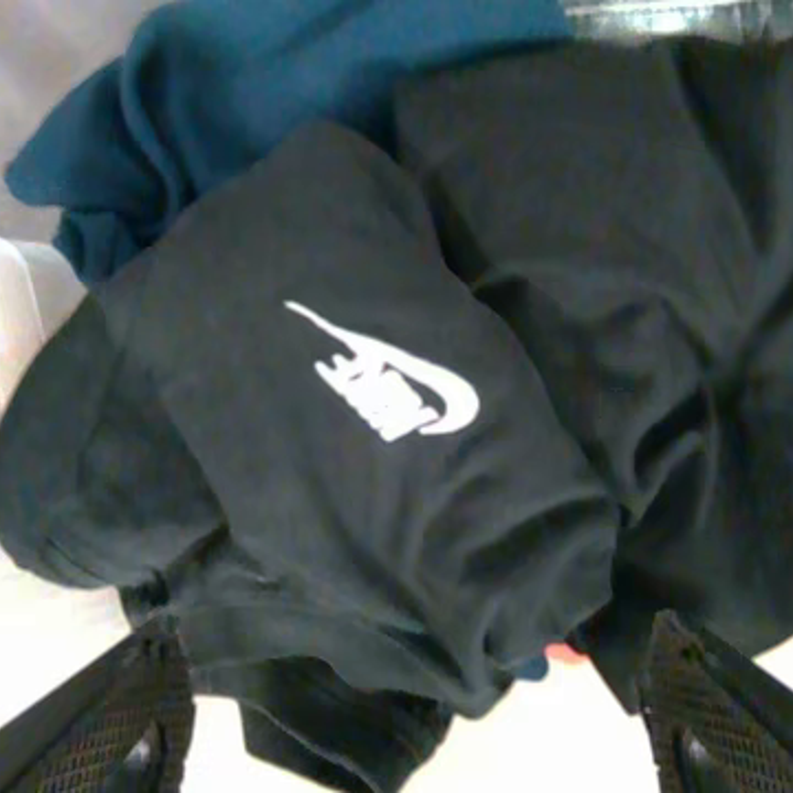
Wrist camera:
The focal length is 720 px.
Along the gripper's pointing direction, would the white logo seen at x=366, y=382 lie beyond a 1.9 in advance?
Yes
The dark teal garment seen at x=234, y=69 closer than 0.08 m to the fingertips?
No
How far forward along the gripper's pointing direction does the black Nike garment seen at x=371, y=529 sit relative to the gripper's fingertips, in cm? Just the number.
7.5
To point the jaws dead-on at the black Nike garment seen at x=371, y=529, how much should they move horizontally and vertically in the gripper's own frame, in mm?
left: 13 and down: 35
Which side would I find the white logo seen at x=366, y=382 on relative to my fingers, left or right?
left
